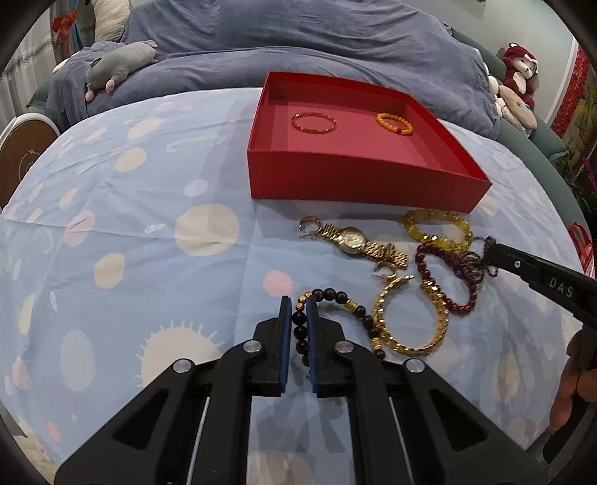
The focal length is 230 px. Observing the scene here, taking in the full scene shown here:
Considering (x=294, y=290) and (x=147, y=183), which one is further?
(x=147, y=183)

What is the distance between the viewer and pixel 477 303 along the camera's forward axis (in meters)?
0.149

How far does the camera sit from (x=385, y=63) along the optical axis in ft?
2.715

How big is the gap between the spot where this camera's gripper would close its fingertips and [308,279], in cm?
2.4

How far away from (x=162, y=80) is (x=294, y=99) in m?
0.701

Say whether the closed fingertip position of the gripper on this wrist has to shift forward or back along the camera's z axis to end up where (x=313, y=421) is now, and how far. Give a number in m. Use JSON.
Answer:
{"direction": "back", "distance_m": 0.030}

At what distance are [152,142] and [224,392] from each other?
30.3cm

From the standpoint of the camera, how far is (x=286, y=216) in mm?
180

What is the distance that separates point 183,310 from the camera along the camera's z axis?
13.0 centimetres

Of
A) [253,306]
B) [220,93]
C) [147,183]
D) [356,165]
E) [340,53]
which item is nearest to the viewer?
[253,306]

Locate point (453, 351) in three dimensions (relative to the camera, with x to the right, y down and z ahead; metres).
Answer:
(0.114, 0.080, 0.126)

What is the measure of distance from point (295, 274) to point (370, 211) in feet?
0.293

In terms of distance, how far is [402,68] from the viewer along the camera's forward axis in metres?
0.815

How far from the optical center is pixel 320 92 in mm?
307

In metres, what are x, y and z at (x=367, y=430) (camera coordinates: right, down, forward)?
(0.017, 0.046, 0.040)

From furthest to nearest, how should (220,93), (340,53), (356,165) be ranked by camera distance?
(340,53)
(220,93)
(356,165)

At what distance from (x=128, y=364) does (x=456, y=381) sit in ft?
0.738

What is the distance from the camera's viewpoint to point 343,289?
14.9 centimetres

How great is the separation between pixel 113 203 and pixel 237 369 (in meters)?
0.216

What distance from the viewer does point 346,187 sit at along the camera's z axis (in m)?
0.180

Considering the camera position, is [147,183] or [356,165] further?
[147,183]

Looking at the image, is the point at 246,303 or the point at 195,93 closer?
the point at 246,303

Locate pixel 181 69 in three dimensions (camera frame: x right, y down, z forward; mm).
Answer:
(-451, -669, 613)

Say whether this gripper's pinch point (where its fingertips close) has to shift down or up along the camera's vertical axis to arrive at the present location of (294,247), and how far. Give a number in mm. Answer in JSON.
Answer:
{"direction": "up", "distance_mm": 32}

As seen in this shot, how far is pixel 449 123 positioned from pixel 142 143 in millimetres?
584

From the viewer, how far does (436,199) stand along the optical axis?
19.1 centimetres

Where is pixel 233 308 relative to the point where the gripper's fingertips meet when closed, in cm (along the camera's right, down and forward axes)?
(-4.1, 0.6, 0.5)
